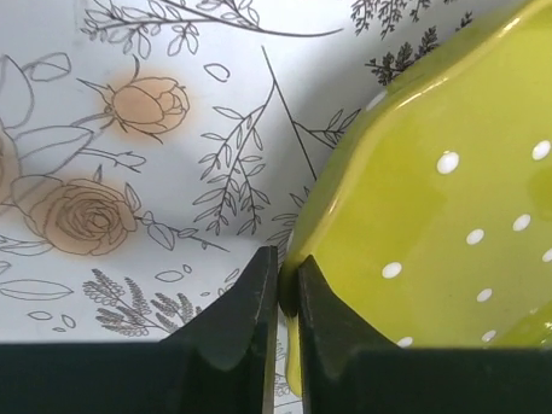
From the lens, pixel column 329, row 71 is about 0.134 m away.
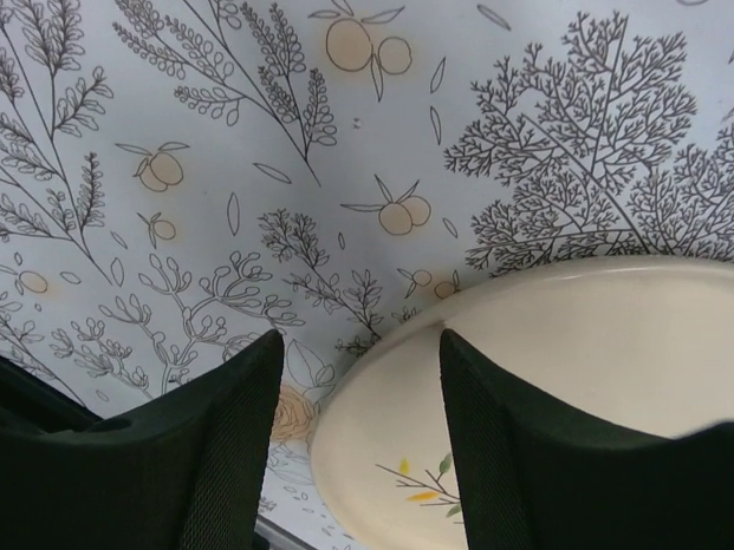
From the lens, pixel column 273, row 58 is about 0.110 m away.
